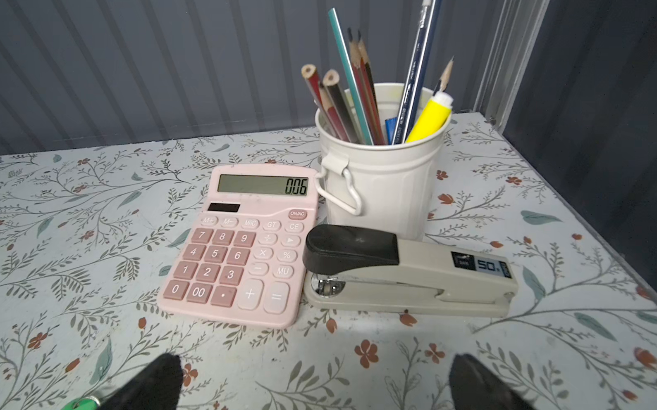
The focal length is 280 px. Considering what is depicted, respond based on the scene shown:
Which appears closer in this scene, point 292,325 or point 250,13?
point 292,325

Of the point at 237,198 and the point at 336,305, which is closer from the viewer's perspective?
the point at 336,305

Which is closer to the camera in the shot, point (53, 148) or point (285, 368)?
point (285, 368)

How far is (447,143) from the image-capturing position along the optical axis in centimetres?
37.4

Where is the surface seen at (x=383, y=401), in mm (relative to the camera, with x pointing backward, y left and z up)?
(-173, -34, -115)

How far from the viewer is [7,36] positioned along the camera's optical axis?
0.366 metres

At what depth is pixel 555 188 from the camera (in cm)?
35.5

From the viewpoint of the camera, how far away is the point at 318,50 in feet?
1.319

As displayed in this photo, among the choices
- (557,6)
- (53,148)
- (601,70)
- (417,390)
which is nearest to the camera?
(417,390)

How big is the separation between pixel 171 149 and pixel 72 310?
0.813 ft

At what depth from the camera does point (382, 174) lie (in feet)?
0.577

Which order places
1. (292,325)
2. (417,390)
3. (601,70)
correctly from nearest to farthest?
(417,390)
(292,325)
(601,70)

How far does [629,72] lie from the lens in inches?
10.50

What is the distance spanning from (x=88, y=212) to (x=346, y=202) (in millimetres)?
328

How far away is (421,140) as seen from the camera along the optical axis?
0.169 metres

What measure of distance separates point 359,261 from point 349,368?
6.8cm

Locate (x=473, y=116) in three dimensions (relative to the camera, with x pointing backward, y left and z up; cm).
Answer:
(-41.9, -21.1, 12.1)

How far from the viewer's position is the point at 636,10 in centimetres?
25.8

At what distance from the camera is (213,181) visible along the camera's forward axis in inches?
11.43

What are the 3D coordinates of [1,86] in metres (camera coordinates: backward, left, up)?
(-0.403, 0.499, 0.170)

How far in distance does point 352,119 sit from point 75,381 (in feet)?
0.844

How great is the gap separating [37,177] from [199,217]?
324mm

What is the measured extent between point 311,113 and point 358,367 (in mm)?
370
